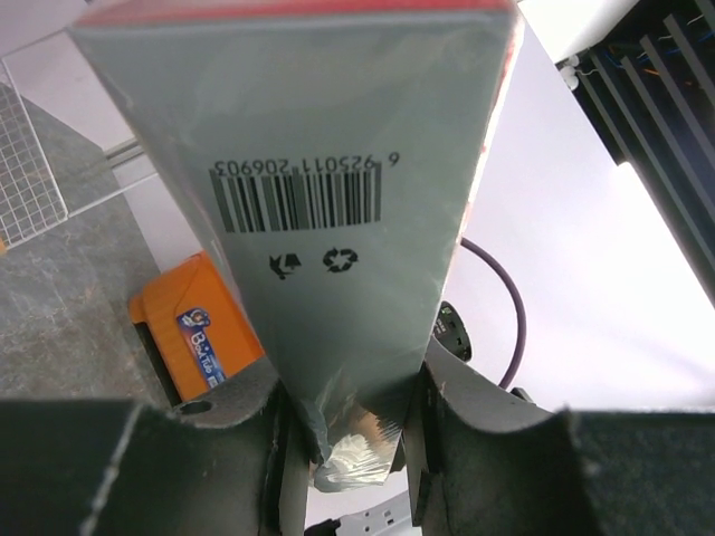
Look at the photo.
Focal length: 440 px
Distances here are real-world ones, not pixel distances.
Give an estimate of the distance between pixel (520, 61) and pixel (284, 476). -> 103.9 centimeters
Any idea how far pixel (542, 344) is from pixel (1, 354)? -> 84.9 centimeters
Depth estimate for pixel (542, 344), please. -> 88.3 centimeters
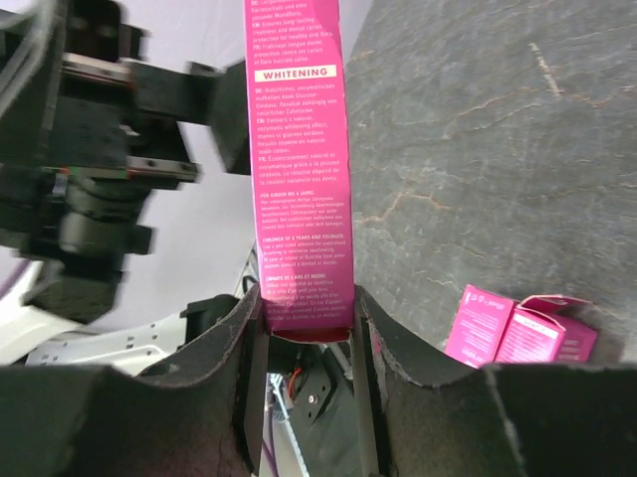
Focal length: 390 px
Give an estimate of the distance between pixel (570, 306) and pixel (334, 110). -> 21.0 centimeters
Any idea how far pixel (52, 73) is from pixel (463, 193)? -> 30.3 centimeters
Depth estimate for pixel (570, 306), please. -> 24.1 centimeters
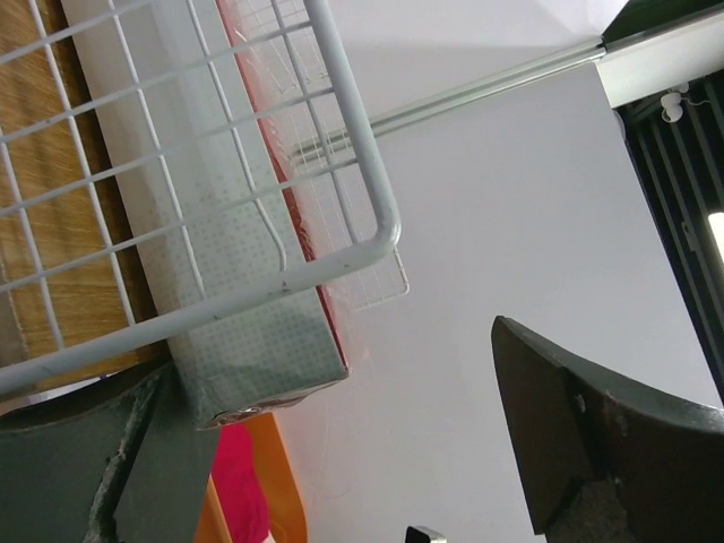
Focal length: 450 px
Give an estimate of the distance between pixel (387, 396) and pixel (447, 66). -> 61.2 centimeters
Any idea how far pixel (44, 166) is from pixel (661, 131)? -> 267.9 centimeters
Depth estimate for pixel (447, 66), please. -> 80.2 centimeters
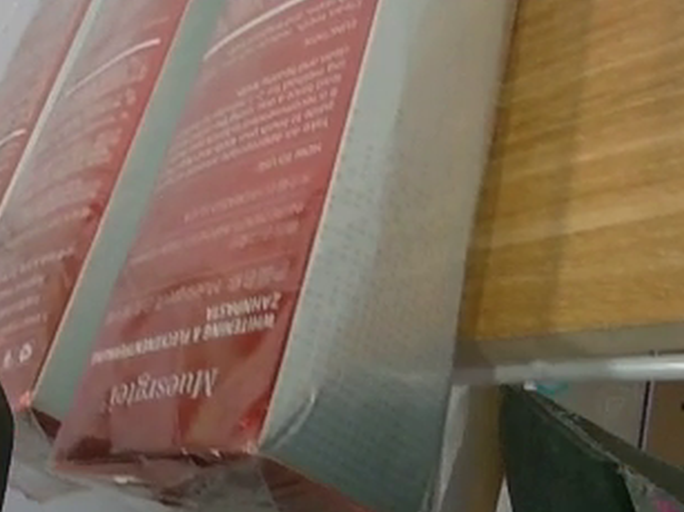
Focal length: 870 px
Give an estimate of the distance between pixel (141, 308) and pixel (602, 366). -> 7.7 centimeters
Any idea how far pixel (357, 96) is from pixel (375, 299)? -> 3.3 centimeters
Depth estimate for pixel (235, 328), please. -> 12.9 centimeters
